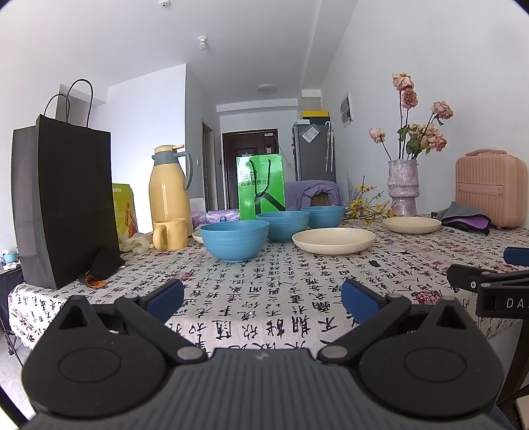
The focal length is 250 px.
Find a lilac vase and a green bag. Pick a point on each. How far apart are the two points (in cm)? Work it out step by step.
Lilac vase: at (403, 178), depth ~ 83.1 cm
Green bag: at (260, 173), depth ~ 88.9 cm
Offset in the image plane ~ 54.8 cm
Depth offset = 88.9 - 83.1 = 5.8 cm
Straight-line distance = sqrt(offset in the image plane**2 + depth offset**2) = sqrt(54.8**2 + 5.8**2) = 55.1 cm
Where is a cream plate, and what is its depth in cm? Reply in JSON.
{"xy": [355, 236], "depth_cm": 58.6}
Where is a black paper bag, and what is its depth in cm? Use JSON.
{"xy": [61, 176], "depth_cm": 35.1}
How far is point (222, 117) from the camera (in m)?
4.973
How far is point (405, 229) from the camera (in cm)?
60.7
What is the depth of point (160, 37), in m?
2.029
